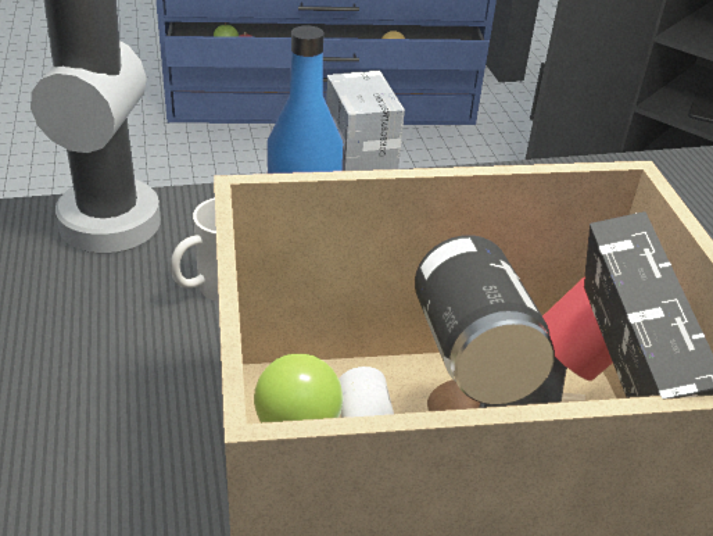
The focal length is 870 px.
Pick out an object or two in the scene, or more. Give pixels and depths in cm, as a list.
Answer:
- jar (483, 321): 60.1 cm
- box (645, 314): 61.4 cm

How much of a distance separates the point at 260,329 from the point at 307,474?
1.039 feet

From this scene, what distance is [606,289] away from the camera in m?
0.658

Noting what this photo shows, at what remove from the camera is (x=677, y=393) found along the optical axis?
0.575 meters

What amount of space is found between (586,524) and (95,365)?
1.639 ft

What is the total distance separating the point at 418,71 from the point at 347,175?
1.731 m

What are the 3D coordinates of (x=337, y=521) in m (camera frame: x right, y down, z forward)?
(-0.013, 0.172, 0.590)

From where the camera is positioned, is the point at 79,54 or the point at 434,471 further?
the point at 79,54

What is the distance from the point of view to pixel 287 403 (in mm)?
701

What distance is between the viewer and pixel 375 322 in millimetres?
872

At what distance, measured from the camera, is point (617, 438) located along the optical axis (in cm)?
57.6

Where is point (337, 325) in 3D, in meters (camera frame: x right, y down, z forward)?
(-0.019, 0.057, 0.867)

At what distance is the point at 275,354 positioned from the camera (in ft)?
2.886

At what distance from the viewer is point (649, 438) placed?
581 millimetres

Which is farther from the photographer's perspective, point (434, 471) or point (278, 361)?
point (278, 361)

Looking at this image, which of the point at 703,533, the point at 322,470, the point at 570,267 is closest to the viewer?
the point at 322,470

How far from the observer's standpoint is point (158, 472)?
2.534 feet

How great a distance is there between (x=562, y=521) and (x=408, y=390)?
0.264 m
